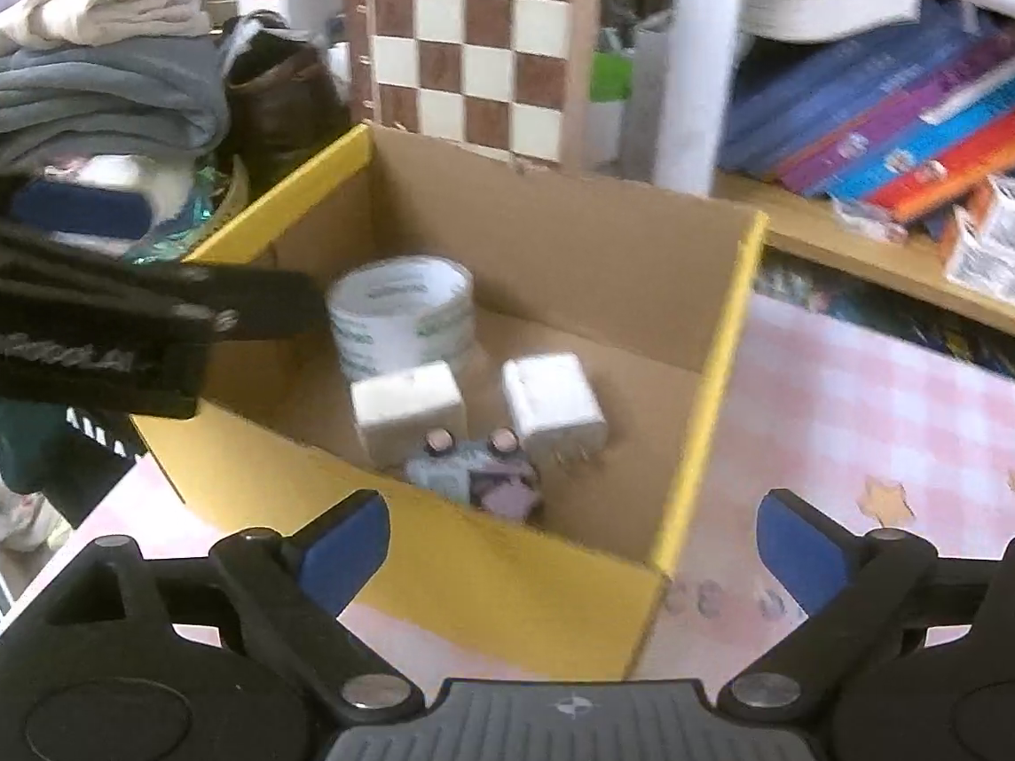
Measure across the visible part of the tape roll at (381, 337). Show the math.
Actual span ~ 7.6 cm
Opposite edges: (331, 324), (473, 309)
Span in pixels = sqrt((473 - 331)**2 + (324 - 309)**2) = 143 px
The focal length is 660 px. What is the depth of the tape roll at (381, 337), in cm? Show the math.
Depth = focal length * actual span / span in pixels = 660 * 7.6 / 143 = 35.1 cm
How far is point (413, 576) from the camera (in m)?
0.226
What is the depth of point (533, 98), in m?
0.341
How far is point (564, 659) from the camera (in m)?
0.232
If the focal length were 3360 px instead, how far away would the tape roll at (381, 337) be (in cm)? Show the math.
Depth = focal length * actual span / span in pixels = 3360 * 7.6 / 143 = 178.6 cm
